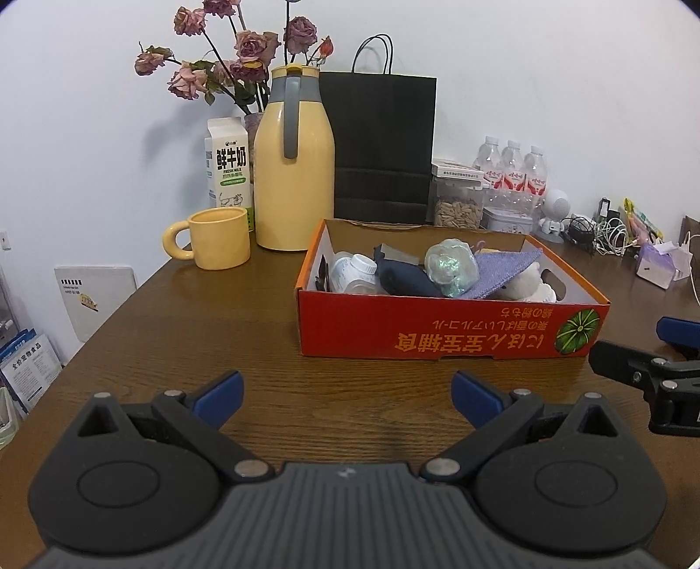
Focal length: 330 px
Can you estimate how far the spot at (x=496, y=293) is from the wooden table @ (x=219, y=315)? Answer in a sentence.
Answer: The vector from the wooden table @ (x=219, y=315) to the spot at (x=496, y=293) has a length of 32.4 cm.
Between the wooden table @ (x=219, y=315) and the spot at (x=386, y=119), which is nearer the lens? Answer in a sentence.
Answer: The spot at (x=386, y=119) and the wooden table @ (x=219, y=315) differ in depth, and the closer of them is the wooden table @ (x=219, y=315).
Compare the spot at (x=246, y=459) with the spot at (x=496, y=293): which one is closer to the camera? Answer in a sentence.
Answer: Comparing the spot at (x=246, y=459) and the spot at (x=496, y=293), the smaller distance from the camera belongs to the spot at (x=246, y=459).
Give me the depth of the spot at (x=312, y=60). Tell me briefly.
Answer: The scene depth at the spot at (x=312, y=60) is 43.2 cm.
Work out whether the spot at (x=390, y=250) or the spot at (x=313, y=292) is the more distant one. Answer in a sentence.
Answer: For the spot at (x=390, y=250) versus the spot at (x=313, y=292), the deeper object is the spot at (x=390, y=250).
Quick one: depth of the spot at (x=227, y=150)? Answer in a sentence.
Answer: The camera sees the spot at (x=227, y=150) at a depth of 54.2 cm.
